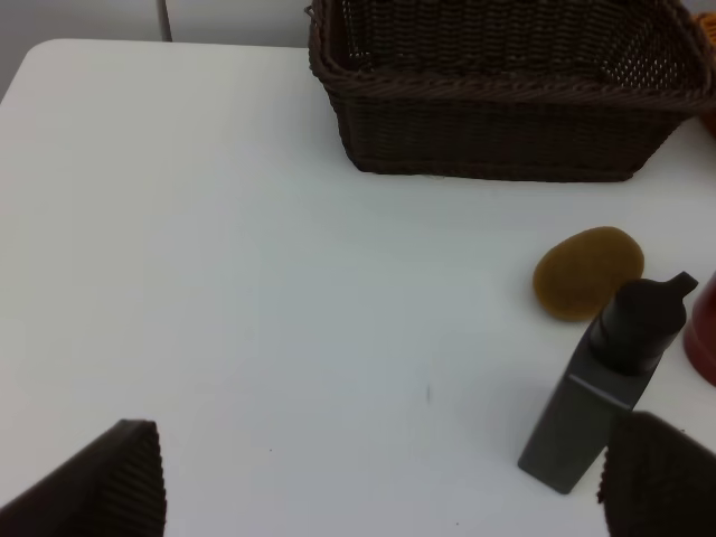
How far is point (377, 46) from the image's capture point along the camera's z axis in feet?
2.334

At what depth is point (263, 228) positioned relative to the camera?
22.28 inches

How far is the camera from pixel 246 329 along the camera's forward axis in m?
0.497

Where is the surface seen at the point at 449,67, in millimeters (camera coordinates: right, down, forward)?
(91, -219, 728)

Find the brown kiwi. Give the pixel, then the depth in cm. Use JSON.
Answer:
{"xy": [587, 274], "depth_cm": 48.2}

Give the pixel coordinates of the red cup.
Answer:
(705, 337)

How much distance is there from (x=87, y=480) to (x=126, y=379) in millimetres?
393

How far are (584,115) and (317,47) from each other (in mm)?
218

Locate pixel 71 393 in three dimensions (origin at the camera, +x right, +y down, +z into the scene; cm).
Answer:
(-19.5, 8.0, 45.6)

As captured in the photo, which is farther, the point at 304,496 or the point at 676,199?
the point at 676,199

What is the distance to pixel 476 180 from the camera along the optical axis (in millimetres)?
618

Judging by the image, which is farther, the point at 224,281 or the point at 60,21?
the point at 60,21

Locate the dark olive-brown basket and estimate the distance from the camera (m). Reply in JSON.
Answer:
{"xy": [492, 134], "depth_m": 0.563}

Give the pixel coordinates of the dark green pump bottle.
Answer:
(604, 392)

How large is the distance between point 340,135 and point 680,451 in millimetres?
525

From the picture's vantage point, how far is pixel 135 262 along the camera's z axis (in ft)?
1.757

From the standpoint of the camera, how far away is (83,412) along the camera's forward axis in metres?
0.447

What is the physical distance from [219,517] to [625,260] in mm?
322

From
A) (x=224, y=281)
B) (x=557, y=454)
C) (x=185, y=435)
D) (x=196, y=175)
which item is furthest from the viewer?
(x=196, y=175)

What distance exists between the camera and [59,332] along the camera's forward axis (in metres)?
0.488

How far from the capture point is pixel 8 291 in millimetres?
509
